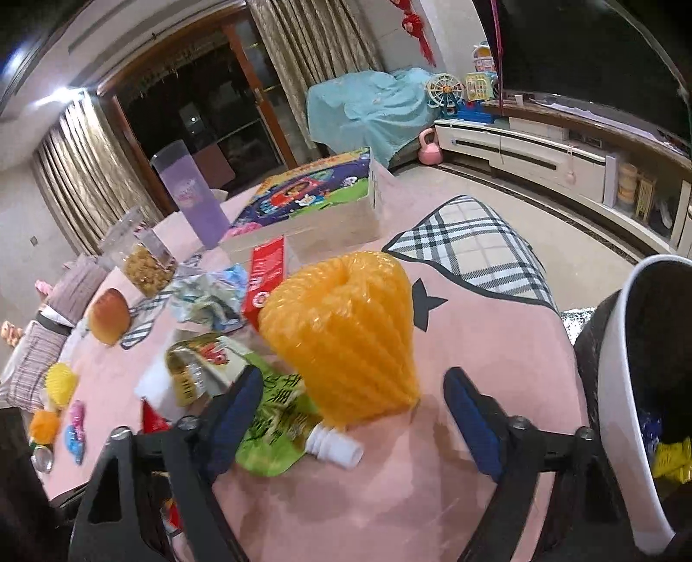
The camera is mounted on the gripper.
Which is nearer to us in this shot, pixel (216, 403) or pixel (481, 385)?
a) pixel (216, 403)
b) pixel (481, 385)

a)

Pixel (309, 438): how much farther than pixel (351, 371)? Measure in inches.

0.9 inches

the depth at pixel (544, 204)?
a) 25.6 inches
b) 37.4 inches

b)

